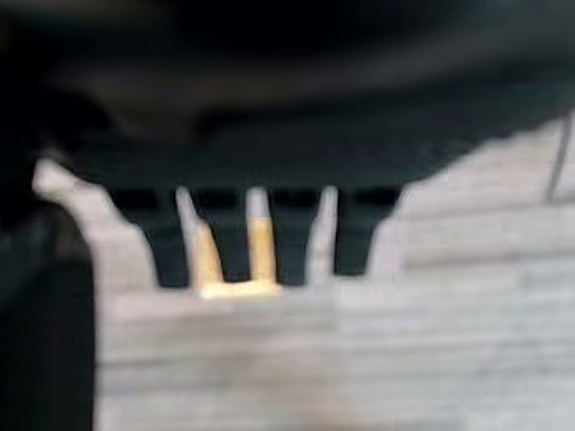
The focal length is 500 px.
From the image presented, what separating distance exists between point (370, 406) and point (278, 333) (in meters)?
0.155

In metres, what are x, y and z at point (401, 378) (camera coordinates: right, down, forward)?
(0.151, 0.214, 0.640)

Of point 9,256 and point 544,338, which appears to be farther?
point 544,338

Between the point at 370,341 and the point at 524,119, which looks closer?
the point at 524,119

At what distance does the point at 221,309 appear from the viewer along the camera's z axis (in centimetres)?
69.8

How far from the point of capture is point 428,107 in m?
0.061

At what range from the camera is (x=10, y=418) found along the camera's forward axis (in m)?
0.074

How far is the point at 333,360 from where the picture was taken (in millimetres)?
637

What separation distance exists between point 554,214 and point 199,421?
55.7 cm

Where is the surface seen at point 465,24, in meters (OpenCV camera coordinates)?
(0.017, -0.018, 0.053)

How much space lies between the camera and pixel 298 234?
0.402ft

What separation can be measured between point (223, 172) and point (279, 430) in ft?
1.991

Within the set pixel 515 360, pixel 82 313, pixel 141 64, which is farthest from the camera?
pixel 515 360

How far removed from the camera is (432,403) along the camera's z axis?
621 mm

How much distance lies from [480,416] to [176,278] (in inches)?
23.36

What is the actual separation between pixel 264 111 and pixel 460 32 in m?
0.022

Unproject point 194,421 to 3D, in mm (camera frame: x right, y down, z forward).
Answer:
(-124, 276, 642)

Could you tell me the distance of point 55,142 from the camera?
68 mm

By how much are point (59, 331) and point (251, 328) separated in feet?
2.001

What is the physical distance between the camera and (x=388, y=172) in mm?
76

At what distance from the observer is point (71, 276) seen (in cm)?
8.6

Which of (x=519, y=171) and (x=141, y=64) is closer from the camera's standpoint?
(x=141, y=64)

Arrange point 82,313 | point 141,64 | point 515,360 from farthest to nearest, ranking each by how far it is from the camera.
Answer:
point 515,360 > point 82,313 > point 141,64
